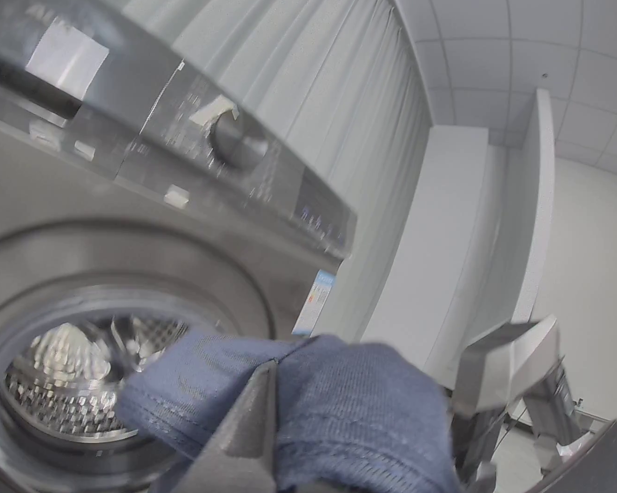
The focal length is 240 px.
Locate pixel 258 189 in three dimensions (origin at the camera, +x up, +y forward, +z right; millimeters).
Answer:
(60, 245, -52)

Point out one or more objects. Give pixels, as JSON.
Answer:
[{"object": "blue garment", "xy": [362, 403]}]

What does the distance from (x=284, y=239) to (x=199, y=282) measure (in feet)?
0.387

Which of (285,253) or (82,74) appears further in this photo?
(285,253)

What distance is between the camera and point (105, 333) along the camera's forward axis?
393mm

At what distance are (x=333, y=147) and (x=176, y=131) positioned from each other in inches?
47.52

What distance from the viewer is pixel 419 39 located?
5.496 ft

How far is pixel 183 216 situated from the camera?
195 millimetres

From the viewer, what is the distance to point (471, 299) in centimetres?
218.4

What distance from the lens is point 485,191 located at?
2.342m

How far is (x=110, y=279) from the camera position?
0.547 feet

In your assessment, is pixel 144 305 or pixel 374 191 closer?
pixel 144 305

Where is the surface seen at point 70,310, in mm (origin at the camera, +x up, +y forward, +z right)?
(-56, 137, -193)

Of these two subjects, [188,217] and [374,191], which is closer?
[188,217]

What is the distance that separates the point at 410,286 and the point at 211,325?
244.8 cm

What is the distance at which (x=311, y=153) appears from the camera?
113.9 centimetres

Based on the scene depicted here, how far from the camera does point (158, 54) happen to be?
0.137m

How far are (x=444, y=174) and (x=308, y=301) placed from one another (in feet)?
9.127
